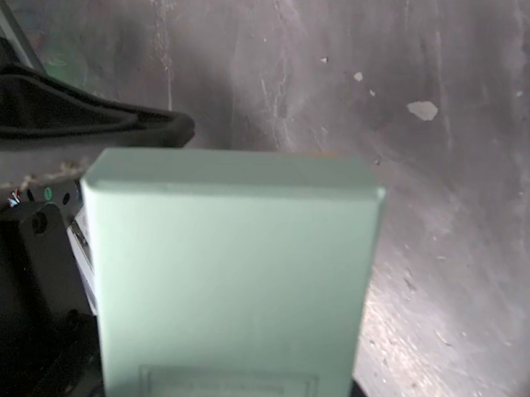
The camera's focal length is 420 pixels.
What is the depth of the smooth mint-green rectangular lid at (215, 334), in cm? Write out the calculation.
Real size ~ 5.2 cm
Edges: (98, 327), (357, 344)
Size in the image = sqrt((357 - 98)**2 + (344 - 327)**2) = 260 px
Depth = focal length * real size / size in the image = 420 * 5.2 / 260 = 8.4 cm
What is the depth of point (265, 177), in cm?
7.9
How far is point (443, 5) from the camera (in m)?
0.198
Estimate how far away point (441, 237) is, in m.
0.198
